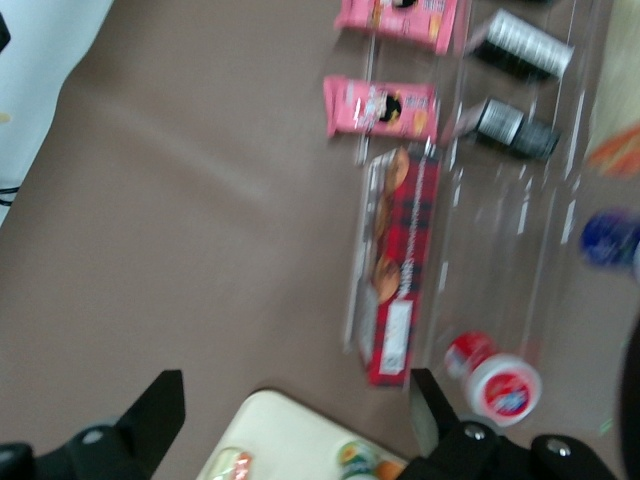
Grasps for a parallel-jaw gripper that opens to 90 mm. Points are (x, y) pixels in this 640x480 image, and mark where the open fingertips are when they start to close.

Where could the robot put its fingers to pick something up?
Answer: [[457, 405], [526, 349]]

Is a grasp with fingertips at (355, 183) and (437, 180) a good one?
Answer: No

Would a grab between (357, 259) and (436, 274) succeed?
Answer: Yes

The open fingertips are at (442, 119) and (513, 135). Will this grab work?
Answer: No

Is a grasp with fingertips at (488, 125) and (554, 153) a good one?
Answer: No

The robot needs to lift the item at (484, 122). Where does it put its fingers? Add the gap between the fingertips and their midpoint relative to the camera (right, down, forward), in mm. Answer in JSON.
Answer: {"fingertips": [[484, 167], [523, 103]], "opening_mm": 67, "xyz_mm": [166, -97, 353]}

